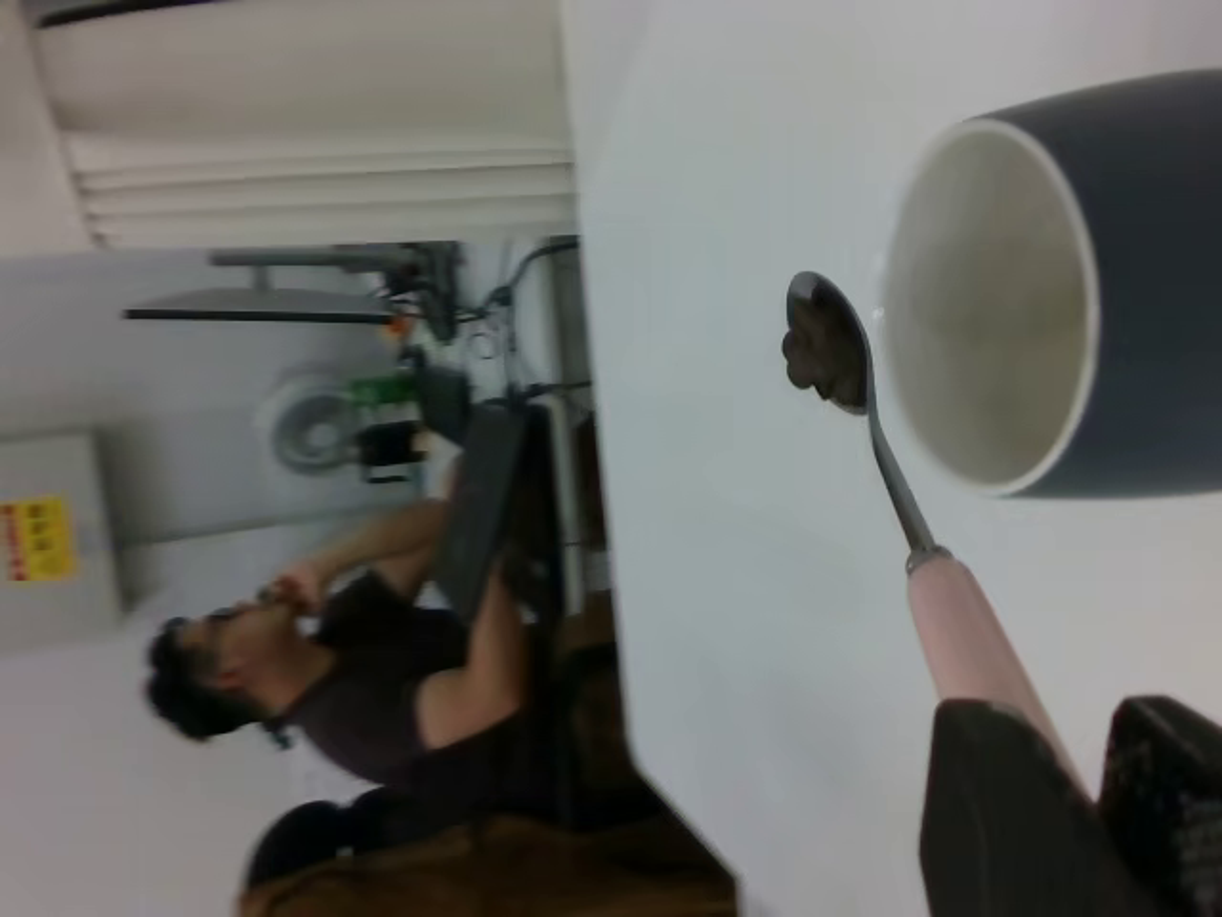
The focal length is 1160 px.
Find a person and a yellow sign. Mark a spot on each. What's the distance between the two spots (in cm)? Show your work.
Person: at (365, 690), depth ≈ 194.6 cm
Yellow sign: at (39, 541), depth ≈ 282.5 cm
Difference in the image plane ≈ 98.0 cm
Depth difference = 282.5 - 194.6 = 87.9 cm
Straight-line distance = √(difference in the image plane² + depth difference²) = √(98.0² + 87.9²) = 131.6 cm
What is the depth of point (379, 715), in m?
1.94
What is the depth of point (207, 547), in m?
3.02
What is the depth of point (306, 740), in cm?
199.1
